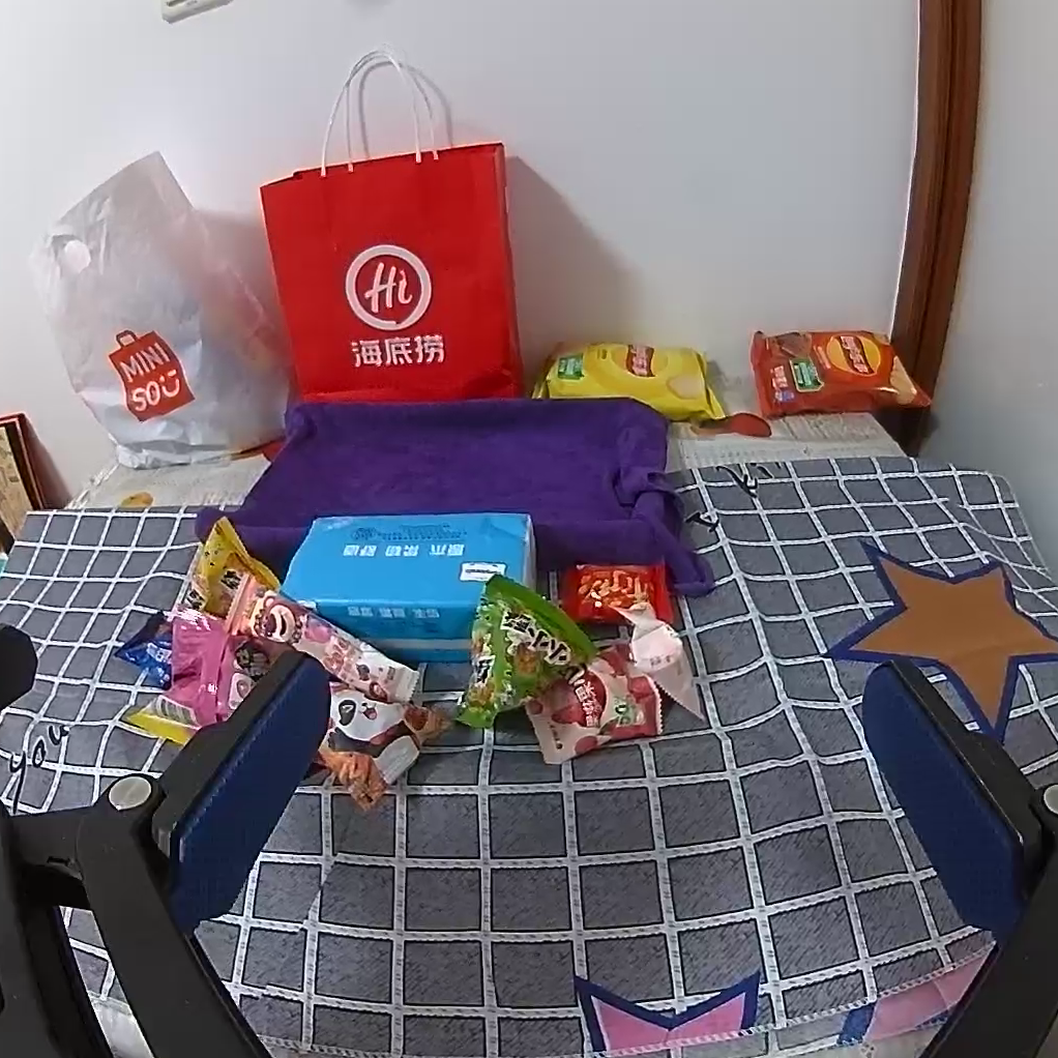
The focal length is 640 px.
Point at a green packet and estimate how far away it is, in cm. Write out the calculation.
Pixel: (528, 640)
Opposite edges: (477, 608), (534, 695)
Size in the image = √((534 − 477)² + (695 − 608)²) = 104 px
Physical size ≈ 5.6 cm
Depth = focal length × physical size / size in the image = 640 × 5.6 / 104 = 34.5 cm
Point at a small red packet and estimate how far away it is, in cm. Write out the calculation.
Pixel: (596, 593)
Opposite edges: (561, 593), (669, 593)
Size in the image = 669 − 561 = 108 px
Physical size ≈ 7.0 cm
Depth = focal length × physical size / size in the image = 640 × 7.0 / 108 = 41.5 cm
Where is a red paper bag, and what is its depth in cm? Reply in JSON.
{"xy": [389, 252], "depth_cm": 53.8}
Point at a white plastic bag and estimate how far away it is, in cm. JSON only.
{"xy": [171, 341], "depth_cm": 51.5}
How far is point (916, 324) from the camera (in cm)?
68.8
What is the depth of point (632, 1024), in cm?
19.8
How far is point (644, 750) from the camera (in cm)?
31.6
